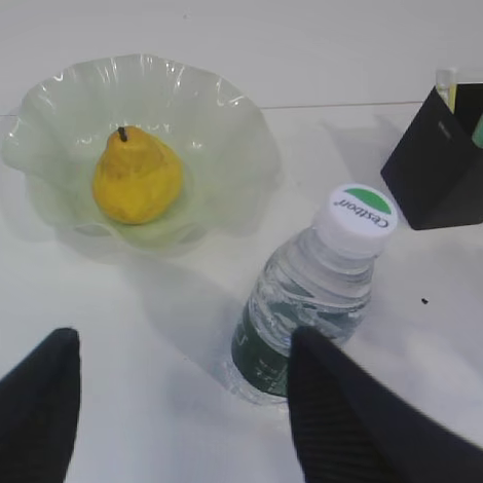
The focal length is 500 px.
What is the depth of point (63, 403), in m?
0.104
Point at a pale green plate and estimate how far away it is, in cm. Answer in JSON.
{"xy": [226, 122], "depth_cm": 45.5}
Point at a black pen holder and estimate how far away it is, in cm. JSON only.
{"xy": [446, 163], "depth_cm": 40.2}
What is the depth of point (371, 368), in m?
0.367
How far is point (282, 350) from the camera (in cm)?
27.4
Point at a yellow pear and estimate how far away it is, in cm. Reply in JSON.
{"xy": [137, 176], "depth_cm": 37.2}
